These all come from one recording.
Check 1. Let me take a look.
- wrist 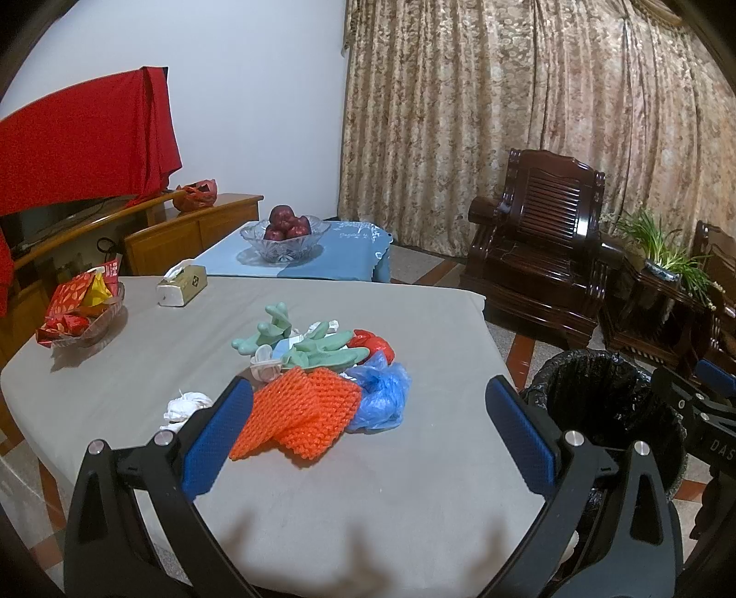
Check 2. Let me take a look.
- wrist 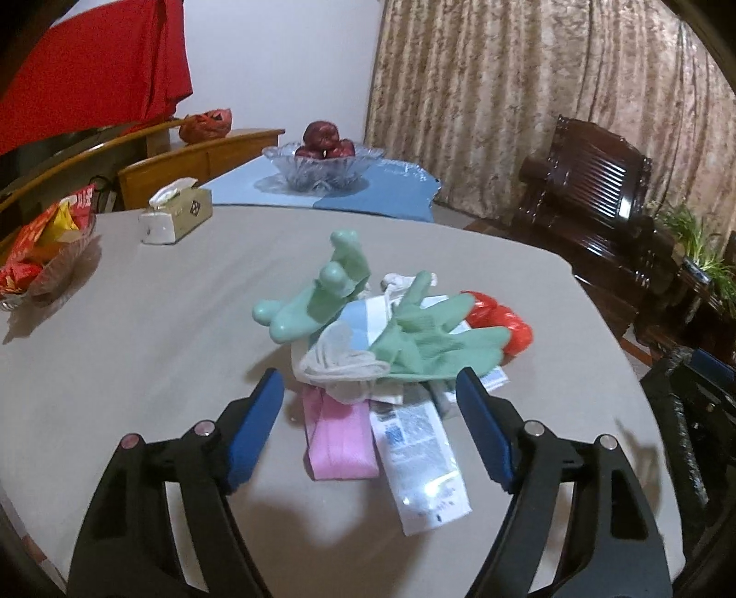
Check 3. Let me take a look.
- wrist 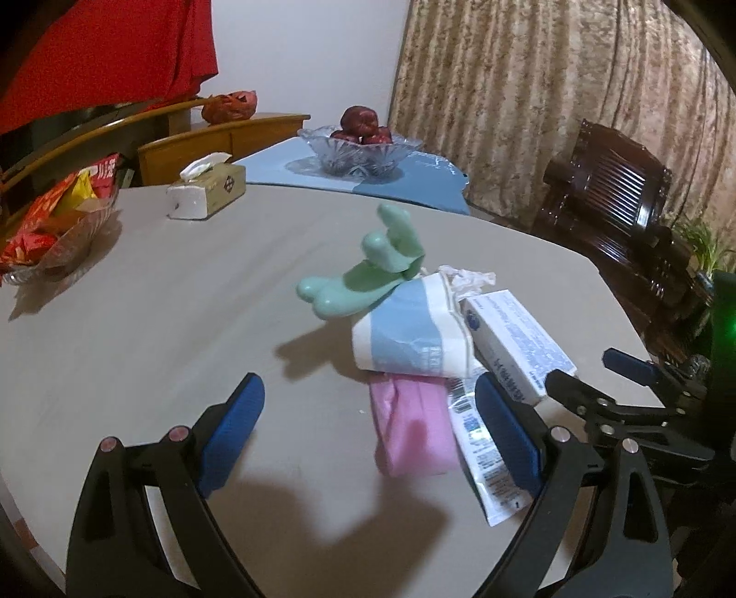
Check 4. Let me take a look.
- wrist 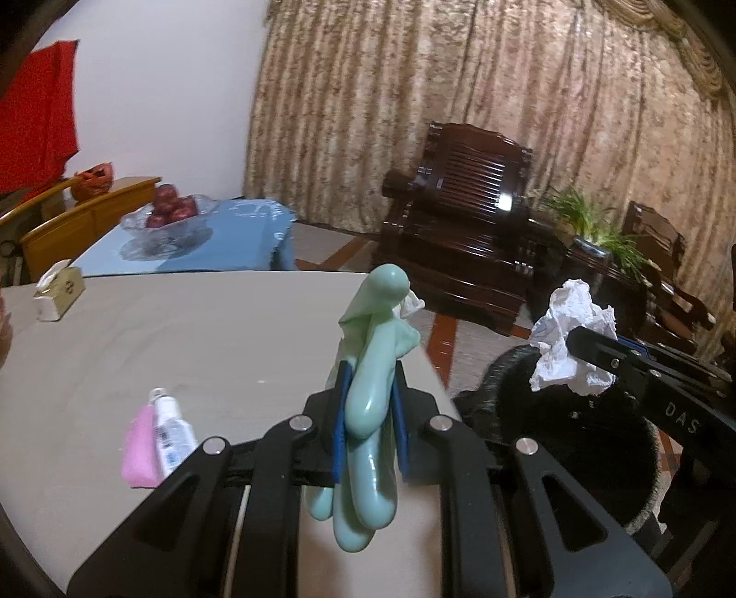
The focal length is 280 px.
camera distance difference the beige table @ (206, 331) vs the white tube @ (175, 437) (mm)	149
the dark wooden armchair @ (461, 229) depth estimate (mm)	1568
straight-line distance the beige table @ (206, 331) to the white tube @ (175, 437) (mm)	179
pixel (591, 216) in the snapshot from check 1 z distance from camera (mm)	1343
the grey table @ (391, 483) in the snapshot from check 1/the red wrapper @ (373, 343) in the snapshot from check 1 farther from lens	red wrapper
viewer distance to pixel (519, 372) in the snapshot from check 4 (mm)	367
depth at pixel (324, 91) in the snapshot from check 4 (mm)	1739
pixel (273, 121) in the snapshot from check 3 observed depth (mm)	1042
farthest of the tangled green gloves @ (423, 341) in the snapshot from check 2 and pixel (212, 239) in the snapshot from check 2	pixel (212, 239) in the snapshot from check 2
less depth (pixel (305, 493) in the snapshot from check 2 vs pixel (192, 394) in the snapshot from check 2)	pixel (305, 493) in the snapshot from check 2
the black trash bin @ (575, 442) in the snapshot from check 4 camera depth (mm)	366
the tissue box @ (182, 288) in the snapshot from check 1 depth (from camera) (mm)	537
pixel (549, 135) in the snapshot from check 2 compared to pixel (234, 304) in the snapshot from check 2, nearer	pixel (234, 304) in the snapshot from check 2
